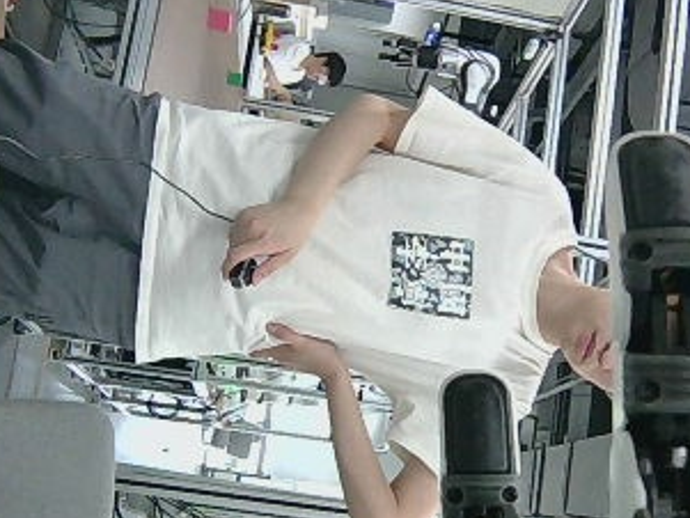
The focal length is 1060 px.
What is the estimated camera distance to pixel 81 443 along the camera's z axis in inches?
68.61

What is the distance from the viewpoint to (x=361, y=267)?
157.8 centimetres

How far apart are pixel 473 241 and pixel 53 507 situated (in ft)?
2.638

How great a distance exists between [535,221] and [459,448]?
140.9 cm

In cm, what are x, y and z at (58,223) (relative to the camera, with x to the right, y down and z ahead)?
(-39.5, -4.7, 151.0)

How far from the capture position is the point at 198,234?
5.022 ft

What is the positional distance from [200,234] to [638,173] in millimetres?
1373

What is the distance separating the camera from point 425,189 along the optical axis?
1.593 m

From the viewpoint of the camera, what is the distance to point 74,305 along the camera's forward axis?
5.023 feet

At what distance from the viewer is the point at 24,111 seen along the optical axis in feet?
4.932

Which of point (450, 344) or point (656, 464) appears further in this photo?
point (450, 344)

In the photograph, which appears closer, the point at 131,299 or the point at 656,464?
the point at 656,464

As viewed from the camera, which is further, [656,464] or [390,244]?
[390,244]

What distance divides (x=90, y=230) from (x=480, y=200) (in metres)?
0.565

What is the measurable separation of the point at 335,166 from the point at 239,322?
0.267m

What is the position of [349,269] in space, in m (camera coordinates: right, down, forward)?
(0.007, 0.016, 1.578)

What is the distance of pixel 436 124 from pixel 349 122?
0.131m

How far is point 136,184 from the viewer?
1515 millimetres

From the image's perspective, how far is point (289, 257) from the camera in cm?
149.8

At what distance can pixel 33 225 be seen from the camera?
1.504 meters

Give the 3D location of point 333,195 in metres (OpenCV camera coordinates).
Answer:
(-0.016, -0.091, 1.575)
